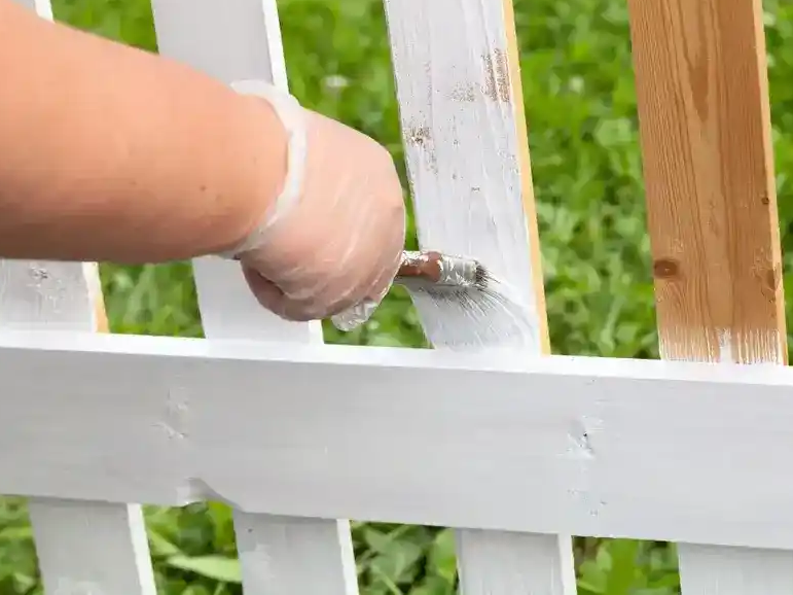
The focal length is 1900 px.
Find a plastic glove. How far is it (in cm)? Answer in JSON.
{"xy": [326, 219], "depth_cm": 98.7}
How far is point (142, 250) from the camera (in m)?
0.915
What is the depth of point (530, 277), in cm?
116.7
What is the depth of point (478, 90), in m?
1.129
